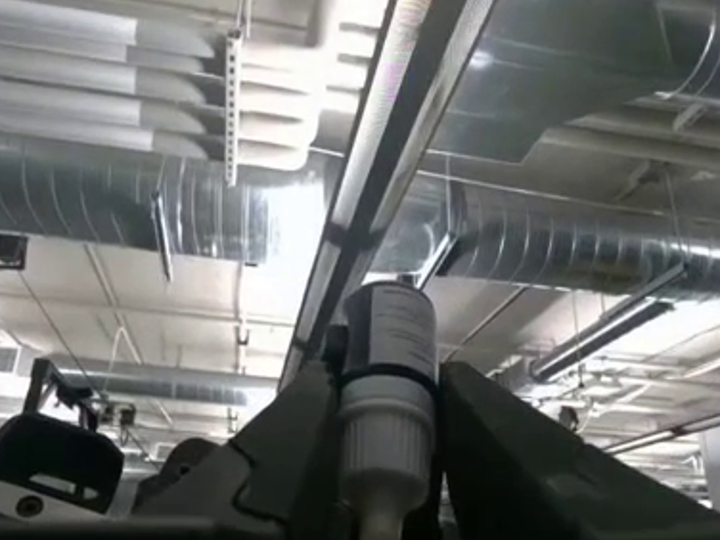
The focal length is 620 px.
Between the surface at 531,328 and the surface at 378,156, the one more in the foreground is the surface at 378,156.
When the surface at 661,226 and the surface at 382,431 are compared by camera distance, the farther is the surface at 661,226.
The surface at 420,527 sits 0.4 ft from the camera.
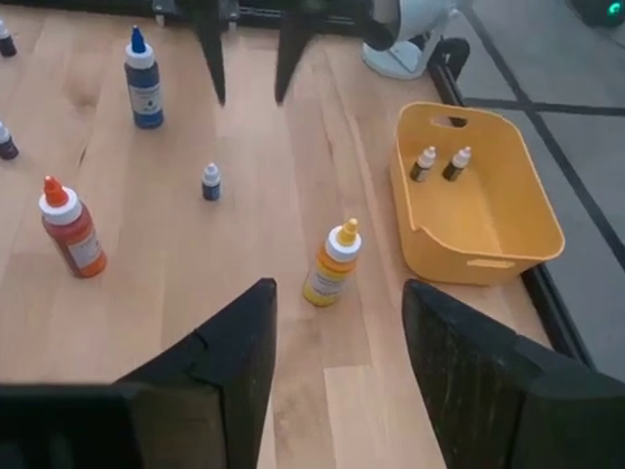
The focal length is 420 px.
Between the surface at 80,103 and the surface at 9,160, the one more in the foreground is the surface at 9,160.
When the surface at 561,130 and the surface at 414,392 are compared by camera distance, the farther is the surface at 561,130.
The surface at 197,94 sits 1.8 ft from the camera.
